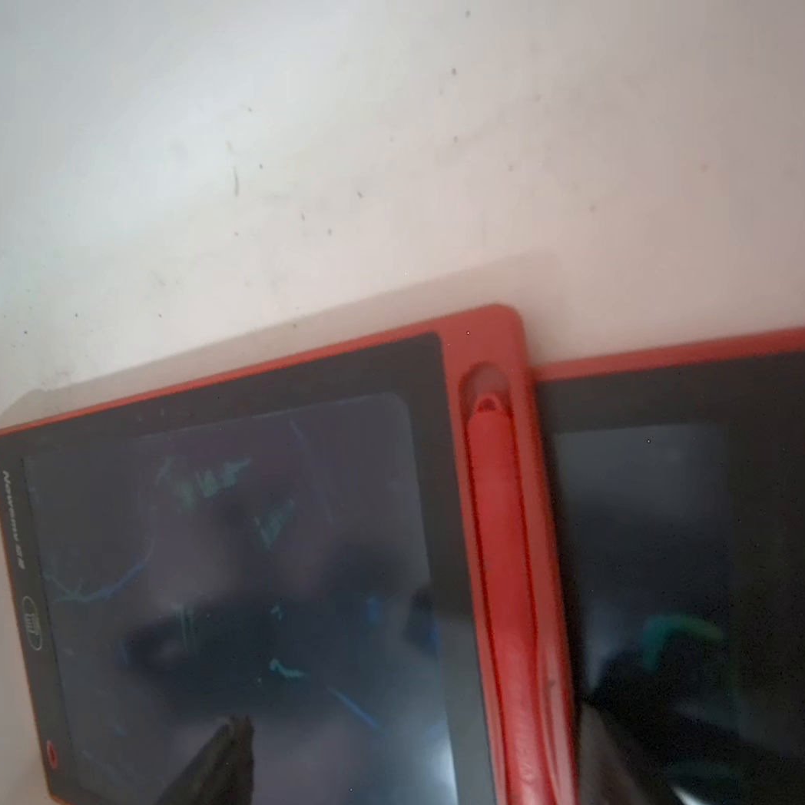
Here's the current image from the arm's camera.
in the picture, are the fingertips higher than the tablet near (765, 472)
No.

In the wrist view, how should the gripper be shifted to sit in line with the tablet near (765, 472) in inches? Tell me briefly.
Slide 2.1 inches to the right and 2.0 inches up.

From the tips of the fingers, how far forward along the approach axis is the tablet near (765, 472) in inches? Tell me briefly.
About 0.3 inches.

